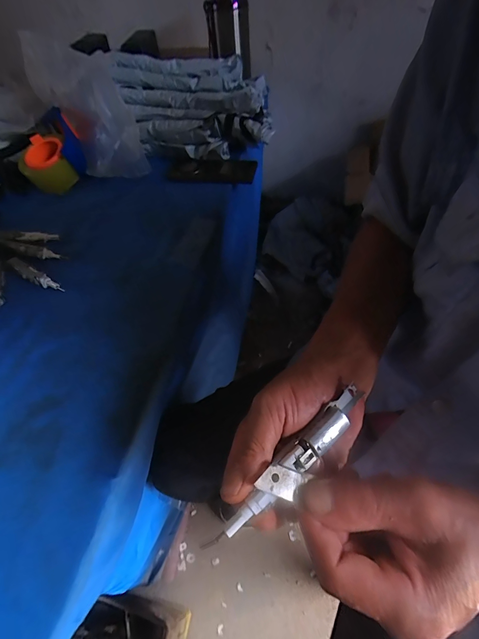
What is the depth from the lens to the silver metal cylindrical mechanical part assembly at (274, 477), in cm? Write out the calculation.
Edge pixels: (351, 385), (229, 537)
Real size across the view ≈ 12.8 cm
Apparent size = sqrt((351 - 229)^2 + (537 - 385)^2) = 195 px
Focal length ≈ 320 px
Distance = focal length * real size / apparent size = 320 * 12.8 / 195 = 21.0 cm
